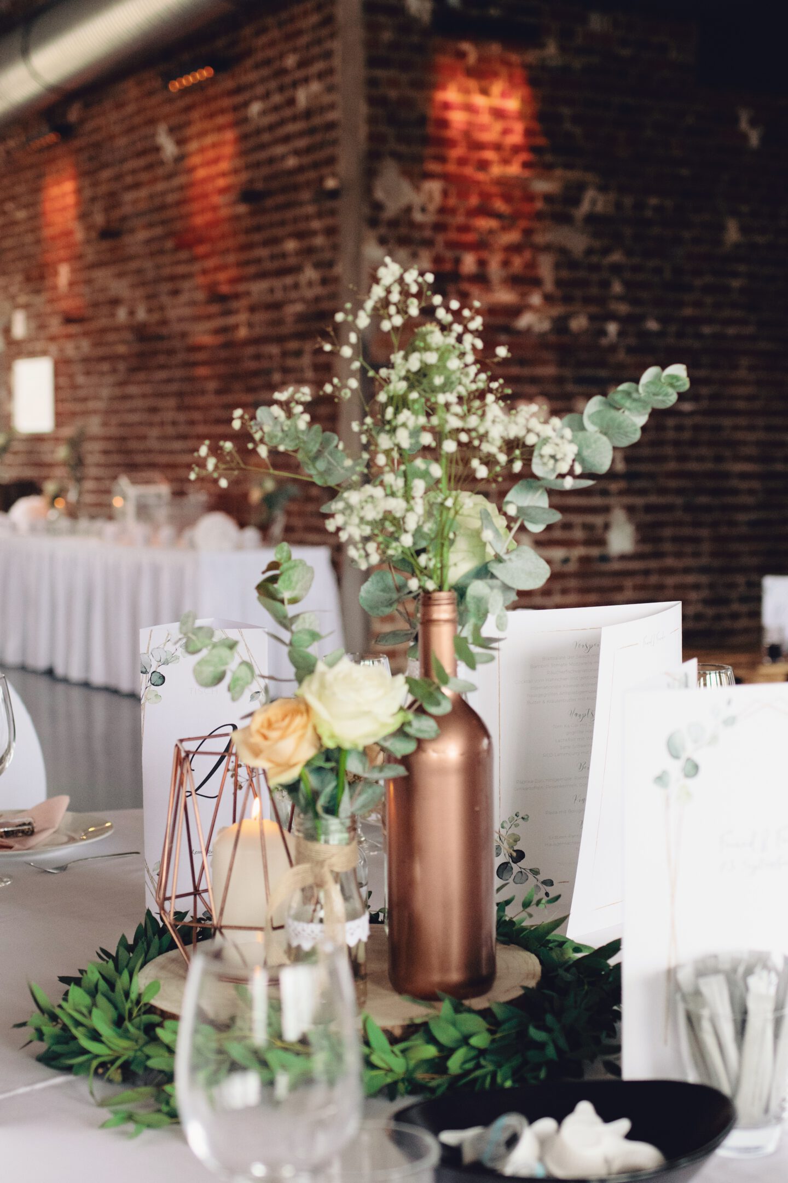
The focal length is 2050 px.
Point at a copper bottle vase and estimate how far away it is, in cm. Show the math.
Position in the image: (443, 844)
Edge pixels: (436, 996), (447, 592)
Size in pixels = √((447 − 436)² + (996 − 592)²) = 404 px
Actual size ≈ 27.8 cm
Depth = focal length × actual size / size in pixels = 2050 × 27.8 / 404 = 141.1 cm
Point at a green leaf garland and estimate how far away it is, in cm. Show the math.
Position in the image: (395, 1069)
Edge pixels: (31, 1037), (617, 1017)
Size in pixels = √((617 − 31)² + (1037 − 1017)²) = 586 px
Actual size ≈ 39.9 cm
Depth = focal length × actual size / size in pixels = 2050 × 39.9 / 586 = 139.6 cm
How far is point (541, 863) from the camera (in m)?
1.685
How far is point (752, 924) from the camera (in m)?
1.314
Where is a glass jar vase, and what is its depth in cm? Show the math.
Position in the image: (330, 895)
Edge pixels: (320, 819), (358, 1003)
Size in pixels = √((358 − 320)² + (1003 − 819)²) = 188 px
Actual size ≈ 12.7 cm
Depth = focal length × actual size / size in pixels = 2050 × 12.7 / 188 = 138.5 cm
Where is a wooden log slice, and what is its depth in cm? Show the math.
Position in the image: (377, 985)
Edge pixels: (139, 985), (537, 981)
Size in pixels = √((537 − 139)² + (985 − 981)²) = 398 px
Actual size ≈ 28.4 cm
Depth = focal length × actual size / size in pixels = 2050 × 28.4 / 398 = 146.3 cm
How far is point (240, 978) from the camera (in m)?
1.101
